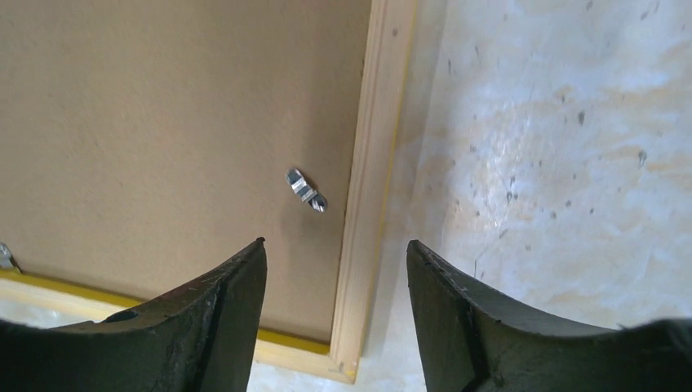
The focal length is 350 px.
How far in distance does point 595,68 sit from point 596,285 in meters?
0.096

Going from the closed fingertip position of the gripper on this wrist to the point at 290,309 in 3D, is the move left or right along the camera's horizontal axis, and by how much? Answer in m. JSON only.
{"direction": "left", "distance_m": 0.026}

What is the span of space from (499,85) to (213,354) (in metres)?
0.139

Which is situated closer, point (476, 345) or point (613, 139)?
point (476, 345)

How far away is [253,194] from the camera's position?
174 mm

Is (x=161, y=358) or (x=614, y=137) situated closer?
(x=161, y=358)

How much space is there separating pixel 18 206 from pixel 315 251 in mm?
177

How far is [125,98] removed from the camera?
16.9 cm

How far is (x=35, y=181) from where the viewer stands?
194 millimetres

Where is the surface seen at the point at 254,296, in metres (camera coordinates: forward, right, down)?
(0.124, -0.032, 0.035)

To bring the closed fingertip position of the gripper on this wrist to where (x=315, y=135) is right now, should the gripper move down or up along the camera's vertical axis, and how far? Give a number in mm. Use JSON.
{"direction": "up", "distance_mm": 49}

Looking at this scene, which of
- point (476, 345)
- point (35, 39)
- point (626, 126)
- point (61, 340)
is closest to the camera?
point (61, 340)

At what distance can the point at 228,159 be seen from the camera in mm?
170

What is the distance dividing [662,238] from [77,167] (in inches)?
11.16

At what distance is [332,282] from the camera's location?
183 mm

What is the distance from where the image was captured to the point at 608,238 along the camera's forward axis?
0.154m

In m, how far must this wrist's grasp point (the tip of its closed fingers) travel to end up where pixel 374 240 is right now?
0.028

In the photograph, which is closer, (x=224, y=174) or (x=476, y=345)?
(x=476, y=345)

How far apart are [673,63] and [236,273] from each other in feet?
0.568

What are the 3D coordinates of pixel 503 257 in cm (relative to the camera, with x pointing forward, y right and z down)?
(16.6, 7.4, 2.8)

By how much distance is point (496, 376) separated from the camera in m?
0.063

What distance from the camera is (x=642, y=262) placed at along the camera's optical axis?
0.507 ft

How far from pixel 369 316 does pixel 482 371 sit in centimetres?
12.4

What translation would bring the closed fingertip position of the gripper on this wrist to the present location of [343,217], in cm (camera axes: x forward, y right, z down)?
(2.1, 0.3, -1.1)

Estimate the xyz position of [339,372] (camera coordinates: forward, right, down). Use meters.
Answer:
(0.188, -0.004, 0.093)

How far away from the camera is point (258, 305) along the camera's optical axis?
13.0 centimetres

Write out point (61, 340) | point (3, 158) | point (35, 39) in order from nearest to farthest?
point (61, 340), point (35, 39), point (3, 158)
